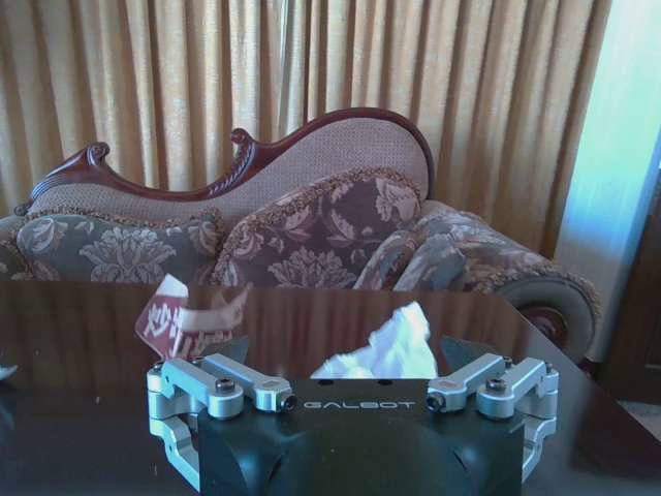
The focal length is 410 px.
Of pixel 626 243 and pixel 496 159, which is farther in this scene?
pixel 496 159

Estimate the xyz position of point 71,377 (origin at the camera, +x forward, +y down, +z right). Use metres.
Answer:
(0.343, 0.109, -0.218)

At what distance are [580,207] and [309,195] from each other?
1.287m

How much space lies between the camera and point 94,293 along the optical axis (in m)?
0.496

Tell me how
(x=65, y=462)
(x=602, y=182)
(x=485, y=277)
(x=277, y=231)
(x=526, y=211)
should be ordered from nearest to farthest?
(x=65, y=462) → (x=485, y=277) → (x=277, y=231) → (x=602, y=182) → (x=526, y=211)

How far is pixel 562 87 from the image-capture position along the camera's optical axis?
216.4 cm

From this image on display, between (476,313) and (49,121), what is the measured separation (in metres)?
2.356

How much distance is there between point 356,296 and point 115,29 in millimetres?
2086

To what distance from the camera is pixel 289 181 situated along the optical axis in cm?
161.4

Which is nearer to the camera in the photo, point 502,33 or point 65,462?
point 65,462

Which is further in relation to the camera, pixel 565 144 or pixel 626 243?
pixel 565 144

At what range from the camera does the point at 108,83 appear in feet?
6.581

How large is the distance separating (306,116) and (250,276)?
1074 millimetres

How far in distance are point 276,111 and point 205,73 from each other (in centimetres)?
39.3

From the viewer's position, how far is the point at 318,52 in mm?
2045

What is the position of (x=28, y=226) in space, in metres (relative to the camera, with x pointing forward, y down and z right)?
(1.394, -0.083, -1.037)

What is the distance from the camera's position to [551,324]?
95.2cm

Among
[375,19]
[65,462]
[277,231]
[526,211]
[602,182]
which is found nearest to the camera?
[65,462]

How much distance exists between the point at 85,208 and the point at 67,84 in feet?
3.079

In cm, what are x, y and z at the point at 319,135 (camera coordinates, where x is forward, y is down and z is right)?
(163.1, -46.4, -2.6)

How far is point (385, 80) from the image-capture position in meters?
2.123

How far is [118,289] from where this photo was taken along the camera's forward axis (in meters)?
0.514

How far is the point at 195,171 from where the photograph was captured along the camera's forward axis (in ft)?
7.084
